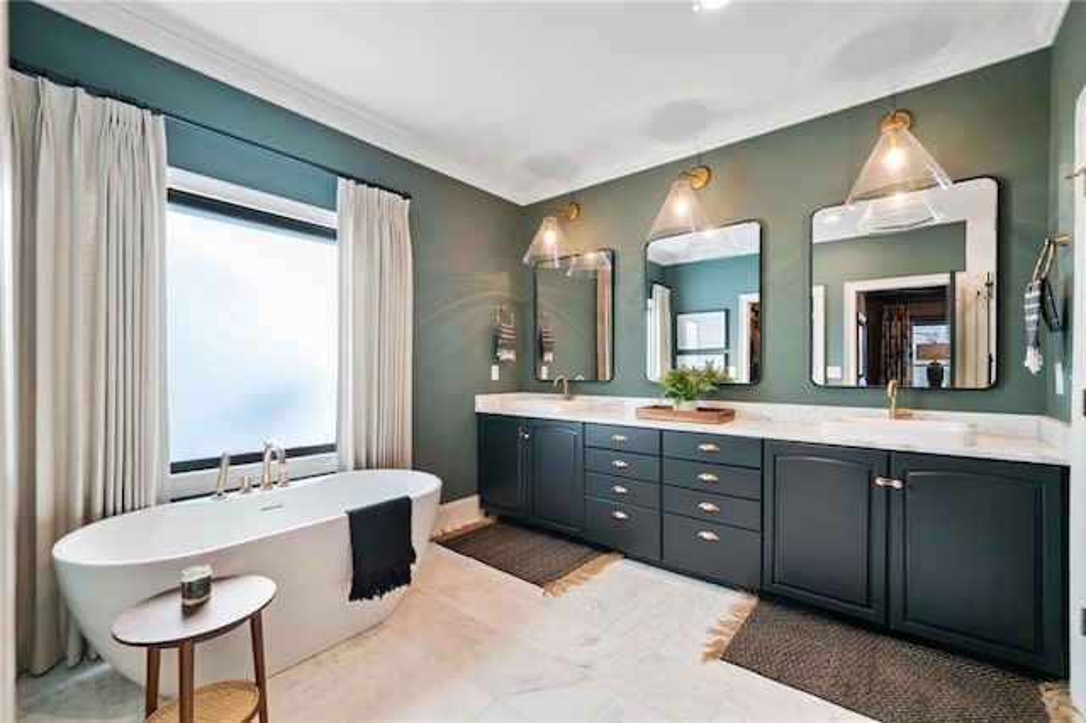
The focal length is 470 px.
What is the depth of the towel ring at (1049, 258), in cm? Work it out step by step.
Endpoints: (1065, 234), (1032, 282)
Physical size ~ 24.0 cm
Apparent size = sqrt((1065 - 1032)**2 + (282 - 234)**2) = 58 px
Depth = focal length * physical size / apparent size = 470 * 24.0 / 58 = 194.5 cm
